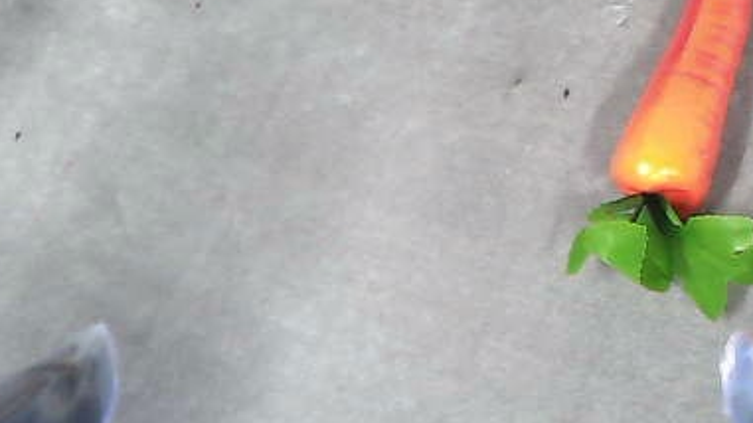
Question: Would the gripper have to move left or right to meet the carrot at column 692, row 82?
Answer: right

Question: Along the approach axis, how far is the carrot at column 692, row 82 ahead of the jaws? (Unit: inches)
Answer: 9.4 inches

